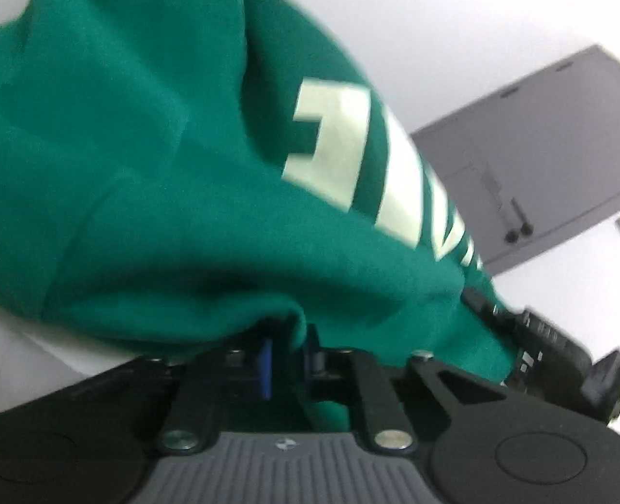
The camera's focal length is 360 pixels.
how far apart the point at (540,199) and the point at (382,39)
(in m) Digits only.
Answer: 0.99
Can you tell how far the point at (50,407) is from the camera in m? Digits only.
Answer: 0.06
Give me the depth of the point at (540,199). (in m) Digits only.
Answer: 1.28
I'd like the distance from the camera to the point at (382,39). (in m) Digits only.
Answer: 1.44
I need the actual distance from the point at (534,157) to the point at (541,134), not the on-screen one. (in m) Digits only.
Answer: 0.18
